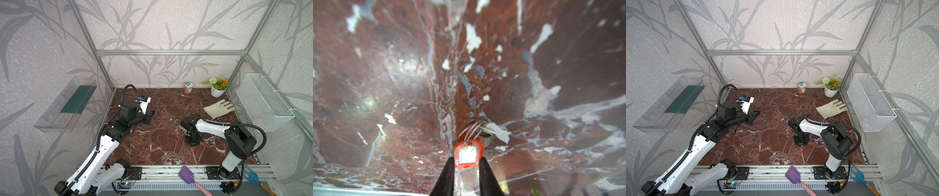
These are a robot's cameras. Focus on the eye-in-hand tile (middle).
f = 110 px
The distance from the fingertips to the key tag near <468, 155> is 1 centimetre.
